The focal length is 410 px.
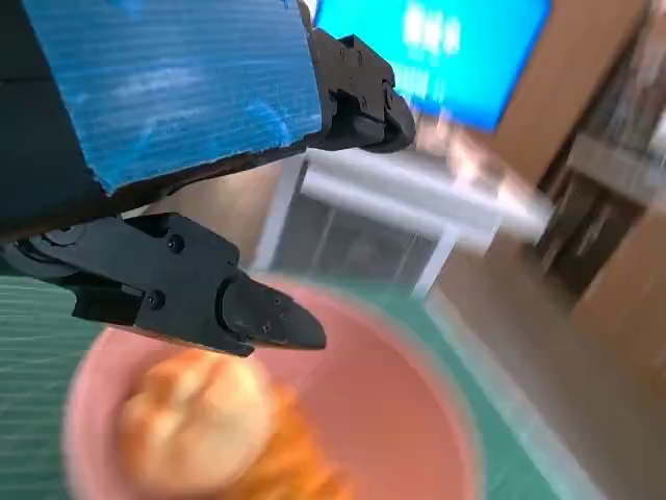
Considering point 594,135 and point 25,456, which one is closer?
point 25,456

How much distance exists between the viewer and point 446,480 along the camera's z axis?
22.4 cm

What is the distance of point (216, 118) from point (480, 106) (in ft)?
3.916

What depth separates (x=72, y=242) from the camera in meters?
0.068

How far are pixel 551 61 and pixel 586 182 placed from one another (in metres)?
0.961

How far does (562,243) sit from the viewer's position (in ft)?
10.523

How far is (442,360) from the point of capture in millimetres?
455

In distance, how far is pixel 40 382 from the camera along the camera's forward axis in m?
0.259

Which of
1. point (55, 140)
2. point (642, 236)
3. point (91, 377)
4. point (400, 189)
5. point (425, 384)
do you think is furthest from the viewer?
point (642, 236)

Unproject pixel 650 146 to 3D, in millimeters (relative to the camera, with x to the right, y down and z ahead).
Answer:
(2196, -731, 2779)

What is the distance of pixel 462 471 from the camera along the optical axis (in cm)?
21.9

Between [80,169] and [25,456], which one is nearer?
[80,169]

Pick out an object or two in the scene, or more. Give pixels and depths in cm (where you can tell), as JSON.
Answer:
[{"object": "bun", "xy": [191, 416]}, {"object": "bowl", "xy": [406, 407], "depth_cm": 27.3}]

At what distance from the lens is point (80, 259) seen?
6.9 centimetres

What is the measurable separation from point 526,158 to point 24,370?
3723 millimetres

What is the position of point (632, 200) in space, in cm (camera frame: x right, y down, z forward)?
(207.6, -36.0, 279.1)

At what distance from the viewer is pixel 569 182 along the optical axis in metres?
3.243

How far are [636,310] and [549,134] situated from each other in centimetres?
151.6
